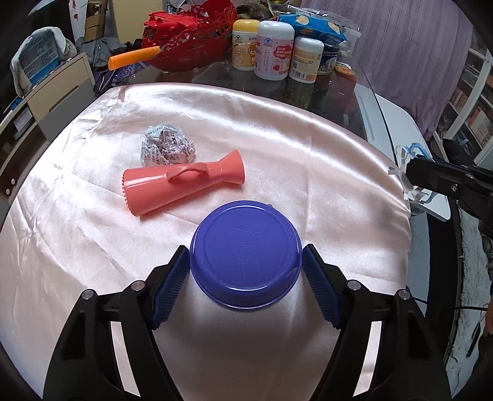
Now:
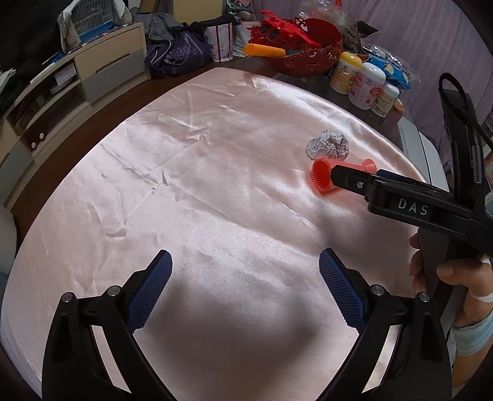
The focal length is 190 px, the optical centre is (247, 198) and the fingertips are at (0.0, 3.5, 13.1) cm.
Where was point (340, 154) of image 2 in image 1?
[170, 153]
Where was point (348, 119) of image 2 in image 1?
[220, 98]
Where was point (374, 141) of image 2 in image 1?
[267, 115]
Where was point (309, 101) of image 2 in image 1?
[173, 94]
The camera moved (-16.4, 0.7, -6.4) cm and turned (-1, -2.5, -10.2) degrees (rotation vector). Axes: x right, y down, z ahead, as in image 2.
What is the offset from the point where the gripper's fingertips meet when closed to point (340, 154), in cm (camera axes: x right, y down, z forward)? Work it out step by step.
Same point in image 1: (170, 153)
Lens distortion: too large to triangulate
Depth ≈ 20.5 cm
Right of the camera ≈ 11.3 cm
Down from the camera ≈ -5.4 cm
From the fingertips = (right, down, depth) − fingertips = (11.3, -5.4, 20.5) − (0.0, 3.5, 13.1) = (11.3, -8.9, 7.4) cm
Between the fingers? no
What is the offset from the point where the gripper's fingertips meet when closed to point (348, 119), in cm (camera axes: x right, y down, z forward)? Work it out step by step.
Same point in image 1: (220, 98)
Lens distortion: too large to triangulate
Depth ≈ 25.7 cm
Right of the camera ≈ 16.5 cm
Down from the camera ≈ -12.8 cm
From the fingertips = (right, down, depth) − fingertips = (16.5, -12.8, 25.7) − (0.0, 3.5, 13.1) = (16.5, -16.3, 12.6) cm
Between the fingers? no
